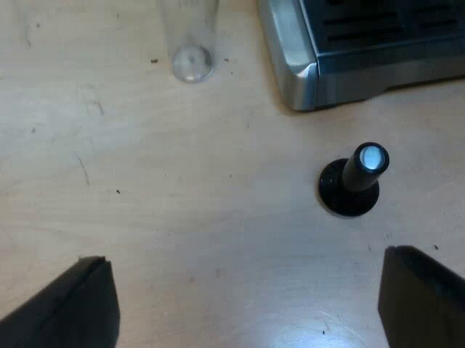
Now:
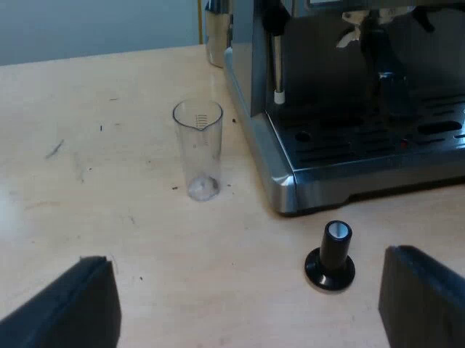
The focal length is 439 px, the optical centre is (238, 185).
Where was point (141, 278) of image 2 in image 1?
[118, 192]
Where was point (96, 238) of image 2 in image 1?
[56, 133]
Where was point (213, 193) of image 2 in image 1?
[205, 72]
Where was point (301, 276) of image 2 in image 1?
[312, 194]
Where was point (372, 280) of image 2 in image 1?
[397, 202]
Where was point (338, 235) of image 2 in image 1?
[371, 166]
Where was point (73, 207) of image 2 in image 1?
[20, 84]
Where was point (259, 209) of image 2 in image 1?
[265, 98]
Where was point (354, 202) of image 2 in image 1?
[386, 91]
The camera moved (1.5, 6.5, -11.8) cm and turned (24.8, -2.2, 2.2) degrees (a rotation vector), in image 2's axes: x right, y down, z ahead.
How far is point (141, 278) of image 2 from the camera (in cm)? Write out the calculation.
Same point in image 1: (118, 192)
Lens distortion: small
Corrected for the turn = (118, 192) rotated by (-24.8, 2.2, -2.2) degrees = (128, 400)
Shift in y = 400 − 278 = 122 px
Pixels from centre = 400 − 185 = 215 px
Depth = (focal length × move down − pixels from centre × move ahead) / shift = (439 × 6.5 − 215 × (-11.8)) / 122 = (2853.5 − (-2537)) / 122 = 5390.5 / 122 = 44.2 cm
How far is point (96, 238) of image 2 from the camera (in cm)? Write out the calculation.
Same point in image 1: (56, 133)
Lens distortion: small
Corrected for the turn = (56, 133) rotated by (-24.8, 2.2, -2.2) degrees = (69, 334)
Shift in y = 334 − 238 = 96 px
Pixels from centre = 334 − 185 = 149 px
Depth = (focal length × move down − pixels from centre × move ahead) / shift = (439 × 6.5 − 149 × (-11.8)) / 96 = (2853.5 − (-1758.2)) / 96 = 4611.7 / 96 = 48.0 cm
